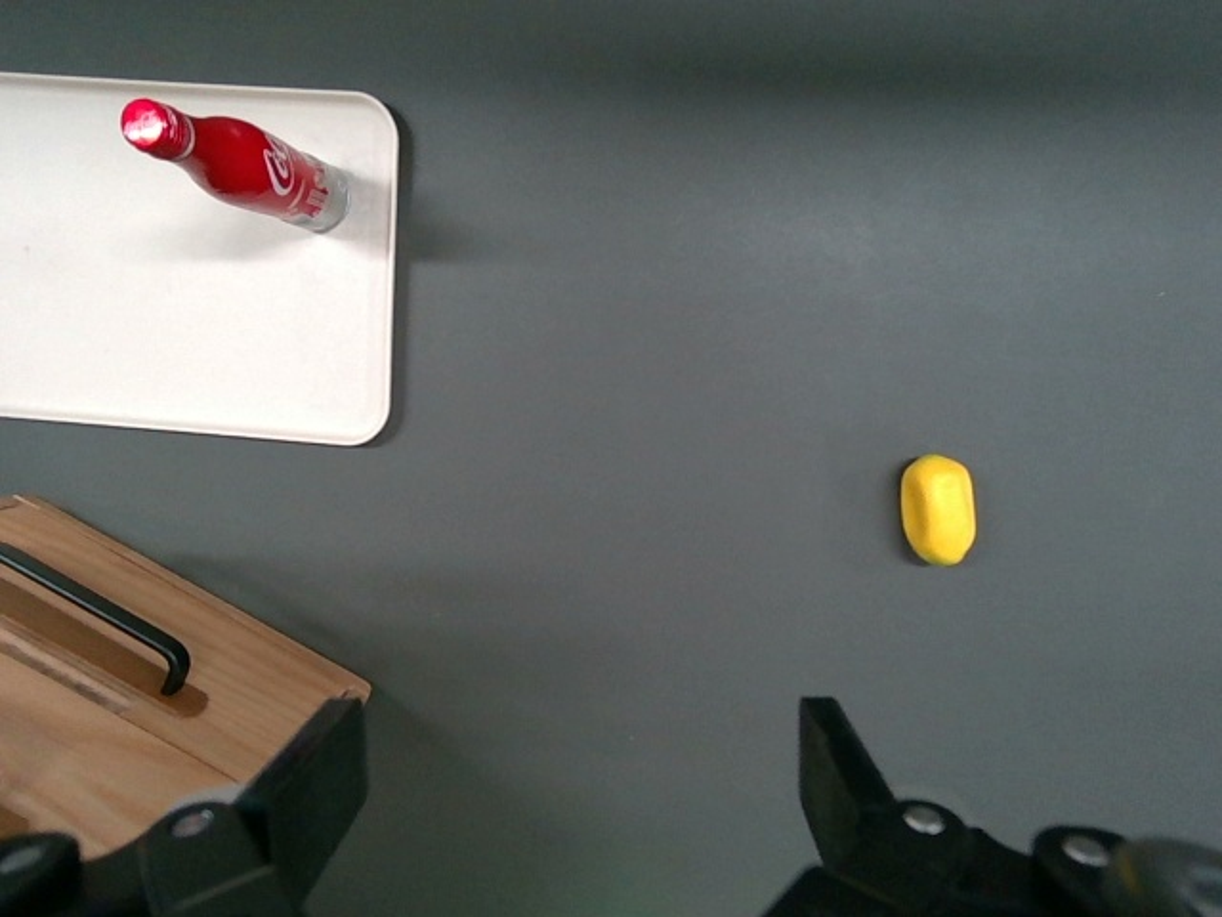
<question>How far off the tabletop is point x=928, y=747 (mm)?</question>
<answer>0 mm.</answer>
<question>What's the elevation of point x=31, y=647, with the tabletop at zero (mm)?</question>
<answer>183 mm.</answer>
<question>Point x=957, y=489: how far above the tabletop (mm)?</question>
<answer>39 mm.</answer>
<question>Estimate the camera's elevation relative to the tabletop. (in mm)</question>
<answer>567 mm.</answer>
